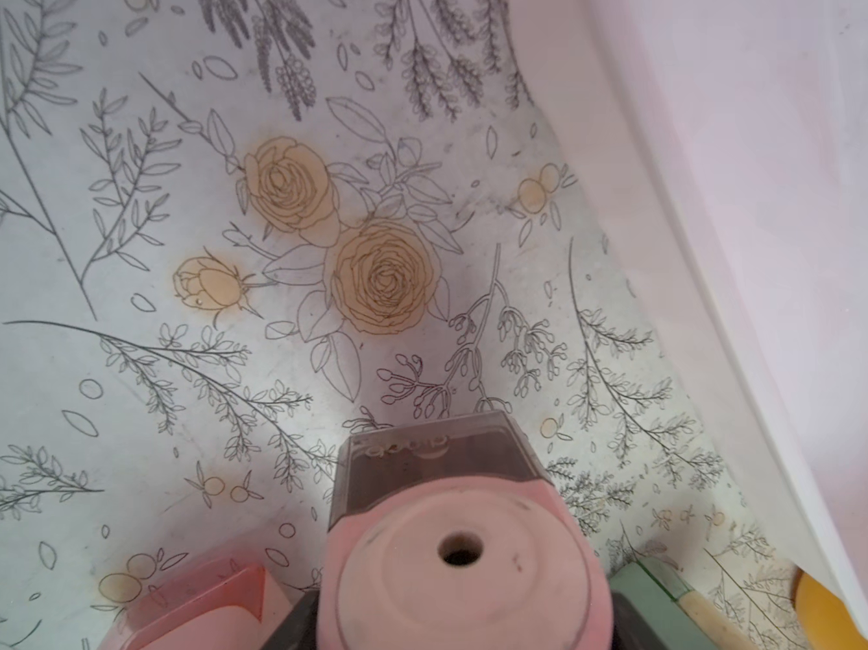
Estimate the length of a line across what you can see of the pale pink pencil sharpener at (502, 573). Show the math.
Actual size ~ 4.8 cm
Endpoints: (324, 573), (602, 573)
Apparent size = 602 - 324 = 278 px
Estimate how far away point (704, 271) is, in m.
0.115
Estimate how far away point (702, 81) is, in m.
0.180
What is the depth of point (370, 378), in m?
0.166
